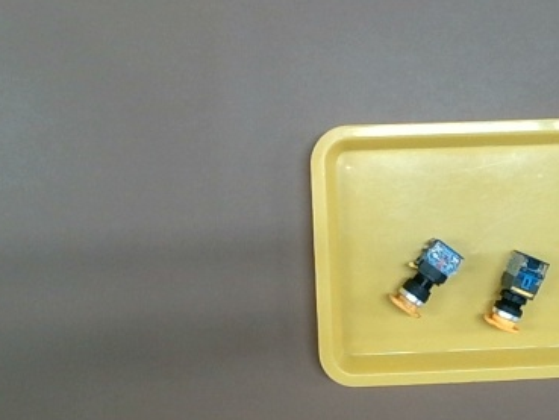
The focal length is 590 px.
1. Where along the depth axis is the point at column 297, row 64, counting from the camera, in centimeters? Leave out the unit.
59.3
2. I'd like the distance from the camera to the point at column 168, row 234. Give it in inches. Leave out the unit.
24.4
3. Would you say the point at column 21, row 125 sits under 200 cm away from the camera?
Yes
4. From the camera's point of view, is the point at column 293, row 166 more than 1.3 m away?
No
